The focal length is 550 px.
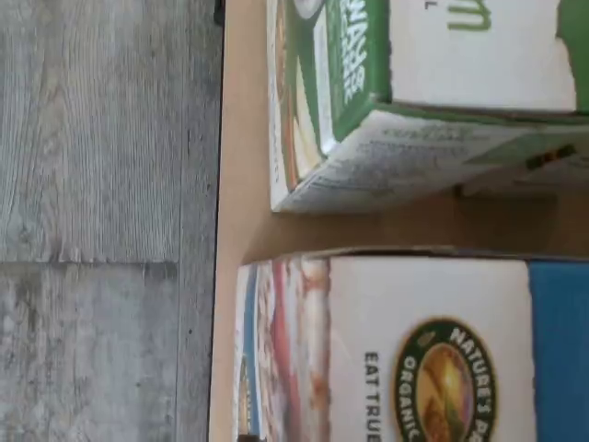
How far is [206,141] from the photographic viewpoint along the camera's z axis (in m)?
0.394

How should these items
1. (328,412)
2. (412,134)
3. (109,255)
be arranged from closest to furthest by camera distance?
1. (328,412)
2. (412,134)
3. (109,255)

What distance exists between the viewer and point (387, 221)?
322 mm

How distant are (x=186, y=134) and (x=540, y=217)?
0.239 m

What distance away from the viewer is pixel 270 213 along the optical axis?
31.4cm

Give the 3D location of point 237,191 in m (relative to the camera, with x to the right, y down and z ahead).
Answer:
(-0.036, -0.022, 0.313)

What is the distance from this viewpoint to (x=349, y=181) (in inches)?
7.70

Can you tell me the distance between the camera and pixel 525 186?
0.932 ft

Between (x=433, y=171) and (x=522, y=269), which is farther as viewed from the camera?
(x=433, y=171)

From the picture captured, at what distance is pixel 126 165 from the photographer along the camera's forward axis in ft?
1.264

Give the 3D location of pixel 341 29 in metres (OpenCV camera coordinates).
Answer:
(0.009, -0.047, 0.131)

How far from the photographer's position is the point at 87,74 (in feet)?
1.274

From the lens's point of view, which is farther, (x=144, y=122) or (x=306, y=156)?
(x=144, y=122)

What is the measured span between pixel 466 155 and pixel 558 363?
2.41 inches

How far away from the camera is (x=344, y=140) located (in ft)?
0.464

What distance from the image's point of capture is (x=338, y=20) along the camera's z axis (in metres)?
0.134

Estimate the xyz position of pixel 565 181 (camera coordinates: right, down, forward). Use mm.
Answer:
(130, -24, 277)

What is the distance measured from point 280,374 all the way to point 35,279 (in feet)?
0.906

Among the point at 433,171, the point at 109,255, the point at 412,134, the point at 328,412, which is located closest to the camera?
the point at 328,412

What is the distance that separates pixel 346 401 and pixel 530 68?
3.11 inches

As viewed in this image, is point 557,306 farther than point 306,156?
No

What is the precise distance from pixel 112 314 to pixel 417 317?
1.007ft
